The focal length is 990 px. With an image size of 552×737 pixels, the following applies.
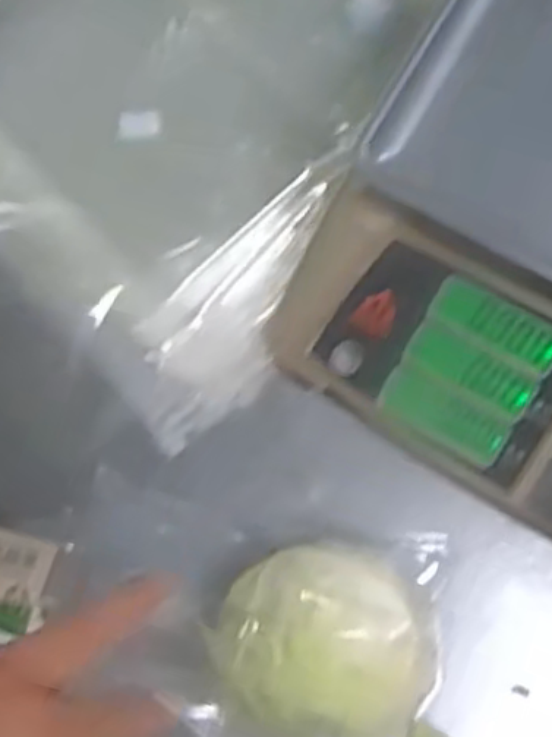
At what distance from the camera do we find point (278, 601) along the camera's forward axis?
502 mm

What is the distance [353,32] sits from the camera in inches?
25.18

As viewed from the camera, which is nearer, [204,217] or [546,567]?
[546,567]

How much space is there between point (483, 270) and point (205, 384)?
180 millimetres

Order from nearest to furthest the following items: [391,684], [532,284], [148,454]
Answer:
[391,684]
[532,284]
[148,454]

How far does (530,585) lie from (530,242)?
196mm

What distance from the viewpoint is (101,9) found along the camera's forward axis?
0.655 meters

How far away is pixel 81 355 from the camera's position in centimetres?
61.3

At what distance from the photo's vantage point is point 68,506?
588 millimetres

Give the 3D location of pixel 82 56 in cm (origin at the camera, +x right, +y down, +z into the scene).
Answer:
(-13.0, -20.9, 65.0)

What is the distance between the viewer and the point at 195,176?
64.0 cm

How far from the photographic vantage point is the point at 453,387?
0.563 meters

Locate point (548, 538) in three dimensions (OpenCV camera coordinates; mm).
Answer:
(155, 96, 570)

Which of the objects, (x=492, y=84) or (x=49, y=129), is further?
(x=49, y=129)

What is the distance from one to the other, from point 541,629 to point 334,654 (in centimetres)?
15.4

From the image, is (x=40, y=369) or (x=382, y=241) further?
(x=40, y=369)

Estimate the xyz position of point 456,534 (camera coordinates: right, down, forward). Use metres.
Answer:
(0.104, 0.095, 0.580)

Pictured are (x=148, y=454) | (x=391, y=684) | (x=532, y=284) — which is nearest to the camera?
(x=391, y=684)

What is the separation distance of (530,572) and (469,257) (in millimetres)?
185

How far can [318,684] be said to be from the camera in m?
0.480

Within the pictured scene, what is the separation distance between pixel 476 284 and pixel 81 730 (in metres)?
0.326

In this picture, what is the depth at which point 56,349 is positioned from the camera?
62.2 centimetres

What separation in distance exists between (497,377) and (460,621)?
0.143m
